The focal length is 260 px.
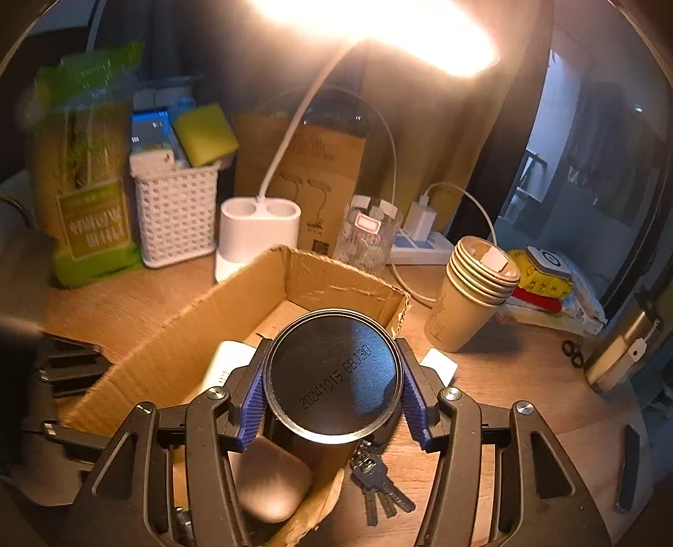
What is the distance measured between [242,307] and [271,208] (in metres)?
0.134

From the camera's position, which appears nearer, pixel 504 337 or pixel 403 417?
pixel 403 417

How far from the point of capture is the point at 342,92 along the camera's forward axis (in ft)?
0.992

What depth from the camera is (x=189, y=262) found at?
0.929 ft

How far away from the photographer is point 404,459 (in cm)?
16.0

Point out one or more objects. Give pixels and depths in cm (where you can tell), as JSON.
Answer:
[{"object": "glass jar", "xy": [366, 239]}, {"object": "power strip", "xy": [421, 248], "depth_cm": 38.2}]

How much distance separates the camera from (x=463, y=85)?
0.869ft

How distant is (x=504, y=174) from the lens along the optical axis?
0.423 meters

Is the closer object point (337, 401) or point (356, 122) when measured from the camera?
point (337, 401)

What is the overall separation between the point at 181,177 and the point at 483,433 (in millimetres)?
298

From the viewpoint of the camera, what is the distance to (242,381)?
84 millimetres

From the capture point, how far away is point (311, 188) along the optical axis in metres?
0.295

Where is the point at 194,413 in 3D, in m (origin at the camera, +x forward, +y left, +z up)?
(0.064, 0.043, -0.043)

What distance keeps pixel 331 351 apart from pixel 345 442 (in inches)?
1.45

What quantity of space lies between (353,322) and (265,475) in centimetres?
9.5

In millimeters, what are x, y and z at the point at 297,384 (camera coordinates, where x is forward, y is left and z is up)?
(93, 14, -42)

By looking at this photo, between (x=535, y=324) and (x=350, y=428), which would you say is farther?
(x=535, y=324)

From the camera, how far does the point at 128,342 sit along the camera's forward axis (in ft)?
0.590
